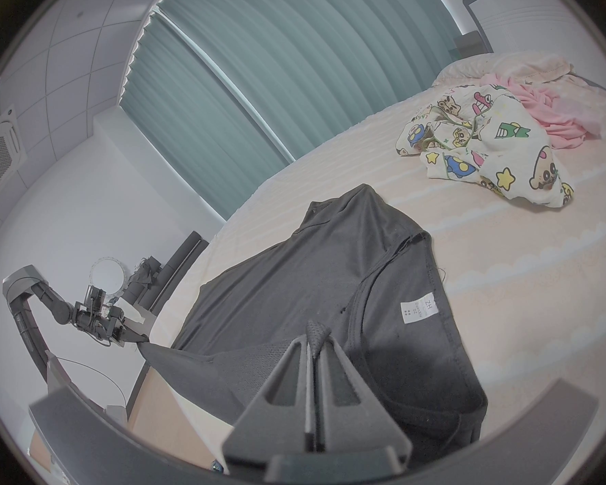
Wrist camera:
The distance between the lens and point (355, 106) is 1.15 m.
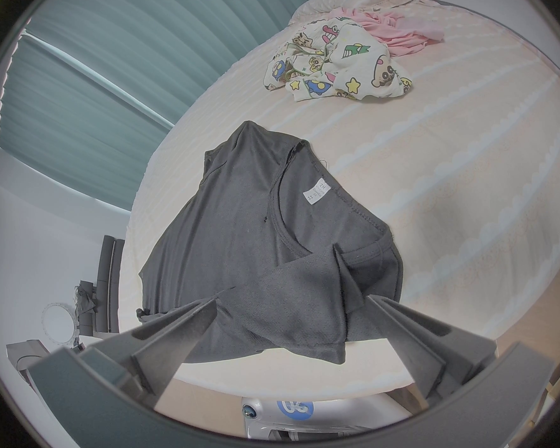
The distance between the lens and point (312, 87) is 0.23 m.
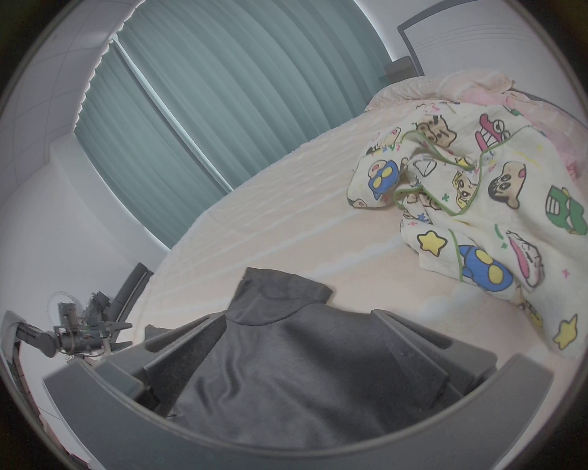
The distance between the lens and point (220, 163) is 1.30 m.
